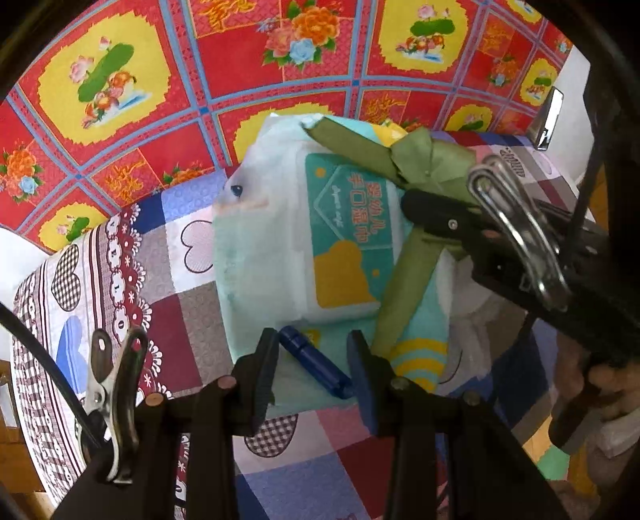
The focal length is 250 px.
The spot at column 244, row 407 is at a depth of 2.7 inches.
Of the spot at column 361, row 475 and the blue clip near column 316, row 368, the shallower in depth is the blue clip near column 316, row 368.
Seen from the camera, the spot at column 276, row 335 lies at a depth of 4.5 inches.
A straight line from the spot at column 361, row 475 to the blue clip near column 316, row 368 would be 4.6 inches long.
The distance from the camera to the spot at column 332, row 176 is 4.6 inches.
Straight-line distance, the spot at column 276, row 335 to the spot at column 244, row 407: 1.8 inches.
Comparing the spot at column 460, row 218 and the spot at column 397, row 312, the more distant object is the spot at column 397, row 312.
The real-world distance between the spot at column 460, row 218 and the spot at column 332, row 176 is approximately 2.6 inches.
